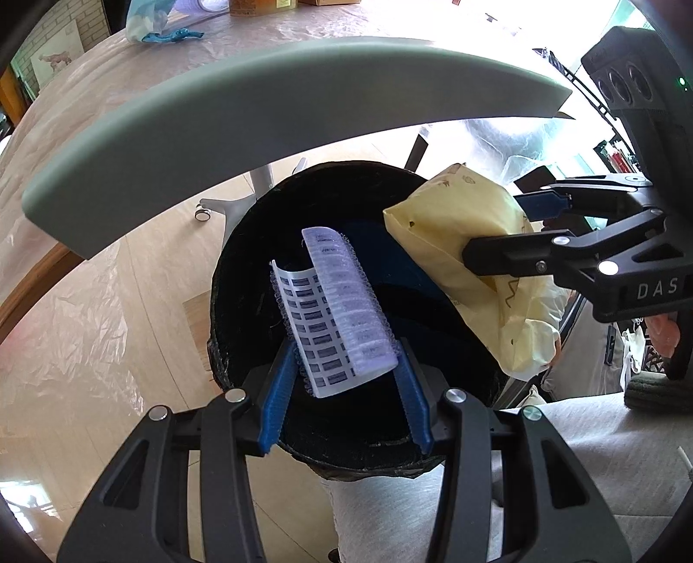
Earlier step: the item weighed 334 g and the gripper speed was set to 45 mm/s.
Along the viewing direction, how far away is the black bin at pixel (243, 269)? No need to be exact. Write numbers in words. Eighteen centimetres.
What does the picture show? Two grippers hold a curled printed item and a crumpled yellowish item over an open black container.
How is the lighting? It is bright, with the upper right washed out and the inside of the black container dark.
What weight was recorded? The recorded weight was 334 g.
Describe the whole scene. A gripper with blue-tipped jaws holds a curled, pale printed item over a round black container. Another gripper on the right holds a crumpled yellowish item. A table covered in clear plastic stands behind them, above a light tiled floor.
In this picture, how far from the camera is the curled white label sheet at pixel (341, 312)? No need to be exact. Write numbers in words. Ten centimetres.
